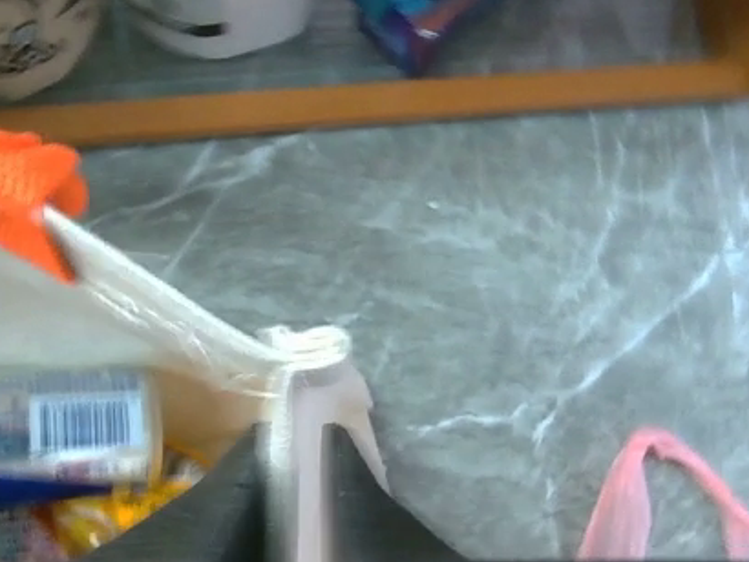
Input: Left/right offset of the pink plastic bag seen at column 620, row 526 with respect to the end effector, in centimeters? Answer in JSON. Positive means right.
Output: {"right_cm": 16.4}
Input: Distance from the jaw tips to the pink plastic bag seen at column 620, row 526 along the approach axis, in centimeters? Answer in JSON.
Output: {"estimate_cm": 9.4}
